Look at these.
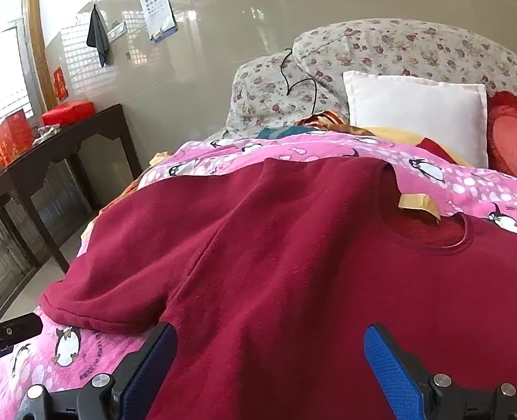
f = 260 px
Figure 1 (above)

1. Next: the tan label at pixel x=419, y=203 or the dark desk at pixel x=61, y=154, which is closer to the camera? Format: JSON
{"answer": "tan label"}
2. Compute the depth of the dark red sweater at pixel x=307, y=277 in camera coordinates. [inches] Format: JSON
{"answer_in": 5.7}
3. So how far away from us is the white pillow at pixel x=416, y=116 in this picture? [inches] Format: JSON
{"answer_in": 20.3}
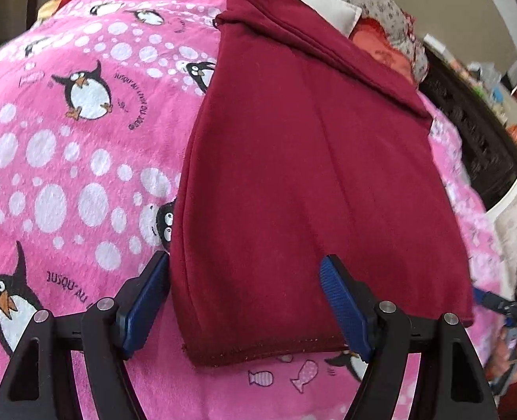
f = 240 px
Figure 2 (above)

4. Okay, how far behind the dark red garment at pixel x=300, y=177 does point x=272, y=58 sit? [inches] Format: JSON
{"answer_in": 2.3}
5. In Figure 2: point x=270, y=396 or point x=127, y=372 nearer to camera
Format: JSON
{"answer": "point x=127, y=372"}
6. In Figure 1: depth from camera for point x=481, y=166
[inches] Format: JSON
{"answer_in": 18.1}
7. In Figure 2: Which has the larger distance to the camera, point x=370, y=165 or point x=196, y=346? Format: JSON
{"answer": "point x=370, y=165"}
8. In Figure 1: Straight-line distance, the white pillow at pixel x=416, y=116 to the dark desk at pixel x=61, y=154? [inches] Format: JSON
{"answer_in": 61.7}
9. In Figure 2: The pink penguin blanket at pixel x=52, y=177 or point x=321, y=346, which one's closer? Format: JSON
{"answer": "pink penguin blanket at pixel x=52, y=177"}
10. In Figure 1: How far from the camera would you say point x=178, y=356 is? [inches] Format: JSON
{"answer_in": 5.6}
